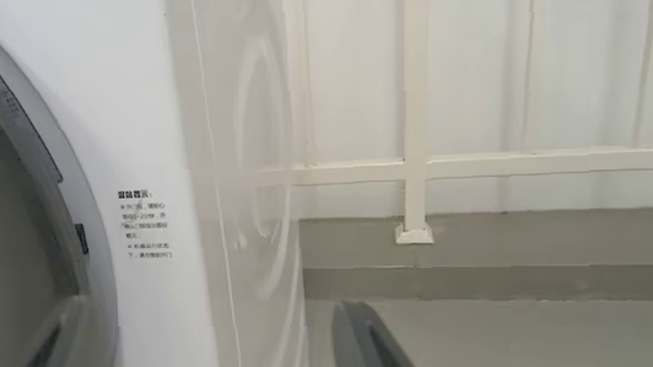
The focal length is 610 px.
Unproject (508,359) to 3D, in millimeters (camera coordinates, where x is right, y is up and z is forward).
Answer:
(275, -271, 989)

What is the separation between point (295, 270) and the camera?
2.310ft

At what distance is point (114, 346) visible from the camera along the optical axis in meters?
0.380

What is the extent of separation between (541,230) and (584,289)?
152mm

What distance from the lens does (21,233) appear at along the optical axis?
12.43 inches

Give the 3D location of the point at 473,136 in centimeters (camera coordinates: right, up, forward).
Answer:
(25.8, 8.3, 117.9)

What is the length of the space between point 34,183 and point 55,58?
7.4 centimetres

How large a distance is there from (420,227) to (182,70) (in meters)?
0.909

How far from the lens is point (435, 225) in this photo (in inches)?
51.00

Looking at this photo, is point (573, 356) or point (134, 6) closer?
point (134, 6)

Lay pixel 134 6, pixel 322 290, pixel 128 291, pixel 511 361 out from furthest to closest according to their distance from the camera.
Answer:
1. pixel 322 290
2. pixel 511 361
3. pixel 128 291
4. pixel 134 6

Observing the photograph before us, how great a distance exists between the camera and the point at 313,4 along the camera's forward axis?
1.088 m

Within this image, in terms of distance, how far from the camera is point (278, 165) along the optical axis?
61.7 centimetres

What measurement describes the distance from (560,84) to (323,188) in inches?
17.80

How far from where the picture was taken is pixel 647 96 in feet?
3.770

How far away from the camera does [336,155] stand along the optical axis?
1178 millimetres

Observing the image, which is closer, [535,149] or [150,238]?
[150,238]

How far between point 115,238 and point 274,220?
24.0 centimetres

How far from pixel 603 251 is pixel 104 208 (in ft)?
3.359

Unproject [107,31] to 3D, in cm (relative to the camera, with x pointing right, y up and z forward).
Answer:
(-11.9, 8.5, 32.0)

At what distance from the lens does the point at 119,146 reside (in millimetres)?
340

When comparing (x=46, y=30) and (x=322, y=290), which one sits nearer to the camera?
(x=46, y=30)

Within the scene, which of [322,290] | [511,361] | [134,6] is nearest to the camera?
[134,6]
